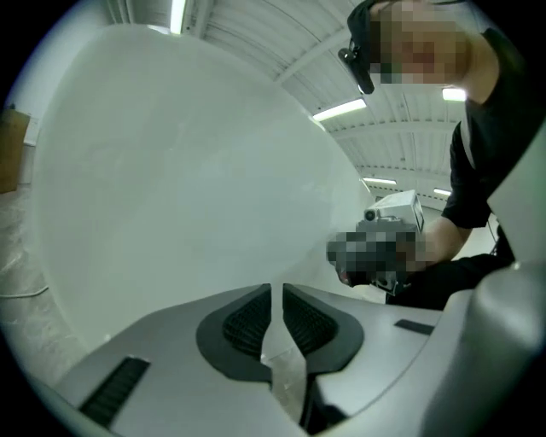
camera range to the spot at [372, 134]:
2.18 meters
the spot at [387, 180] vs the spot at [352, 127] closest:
the spot at [352, 127]
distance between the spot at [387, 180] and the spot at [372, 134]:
2.18 meters
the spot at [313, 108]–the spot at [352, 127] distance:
1.06 meters
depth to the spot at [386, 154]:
2.77 meters
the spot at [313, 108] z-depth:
2.42 meters
